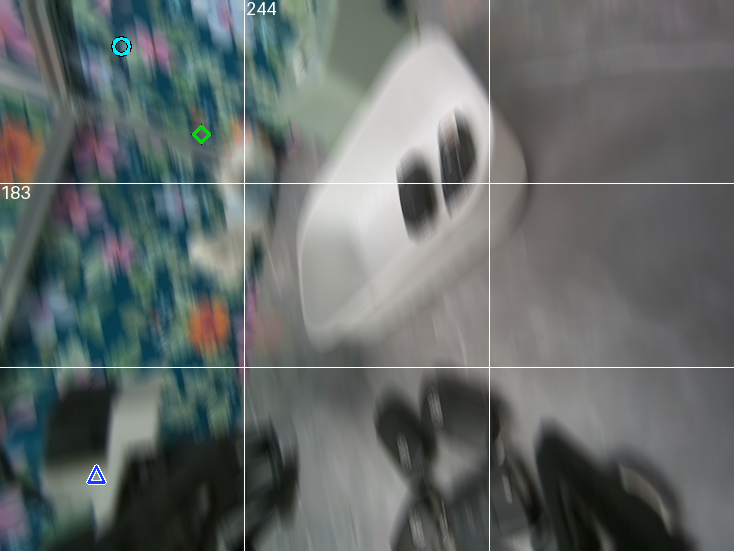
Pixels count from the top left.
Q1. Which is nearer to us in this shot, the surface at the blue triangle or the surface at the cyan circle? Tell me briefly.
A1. Looks like the surface at the blue triangle.

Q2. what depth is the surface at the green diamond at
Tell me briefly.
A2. It's 29.0in away.

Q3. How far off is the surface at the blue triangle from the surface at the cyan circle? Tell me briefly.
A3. Approximately 25.3in.

